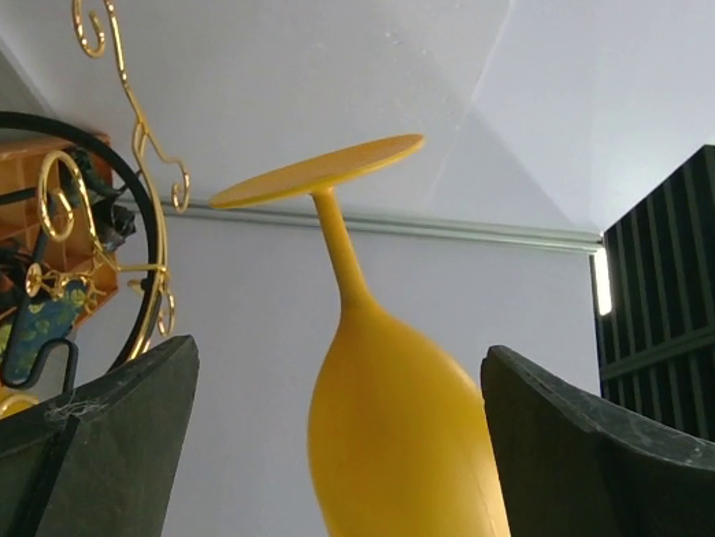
**Question:** So which is further, point column 133, row 181 or point column 344, row 397?
**Answer:** Point column 133, row 181.

**Question:** How long would a straight line from point column 241, row 473 to point column 107, row 73 be?
**Answer:** ~63.0 cm.

**Question:** Please compute the straight-line distance between point column 4, row 225 and point column 141, row 97.
**Answer:** ~25.3 cm.

**Question:** If I'm looking through this camera, how far away is point column 107, row 73?
**Answer:** ~69.4 cm.

**Question:** distance point column 344, row 397 and point column 671, row 304
**Answer:** ~268.1 cm.

**Question:** what is distance of point column 241, row 473 to the camera
**Answer:** ~86.5 cm.

**Question:** From this vantage point, how far off is point column 671, row 304?
**Answer:** ~245.5 cm.

**Question:** Does the camera see point column 141, row 97 at a greater distance than point column 4, row 225?
**Answer:** Yep.

